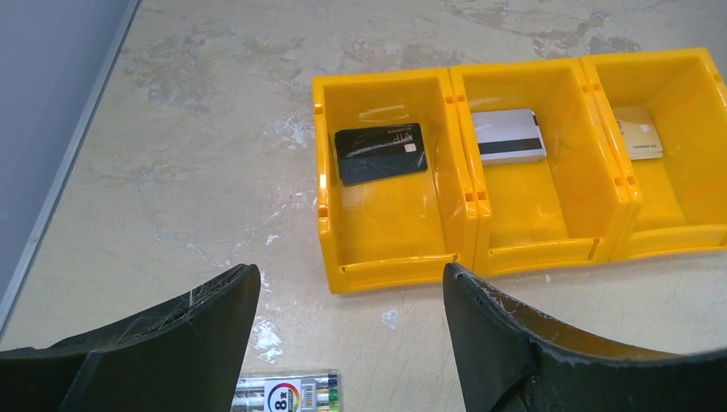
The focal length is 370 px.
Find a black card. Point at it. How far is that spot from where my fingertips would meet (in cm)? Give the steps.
Where the fingertips would meet: pixel (349, 272), depth ≈ 14.8 cm
Black card: pixel (380, 152), depth ≈ 37.4 cm
Ahead = object depth - fingertip depth = 37.4 - 14.8 = 22.6 cm
Right of the fingertips ≈ 1.9 cm
Down from the fingertips ≈ -8.3 cm
Total distance = √(ahead² + right² + down²) = √(22.6² + 1.9² + (-8.3)²) = 24.2 cm
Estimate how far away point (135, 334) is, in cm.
7.6
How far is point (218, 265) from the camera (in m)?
0.34
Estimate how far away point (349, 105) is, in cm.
34.2
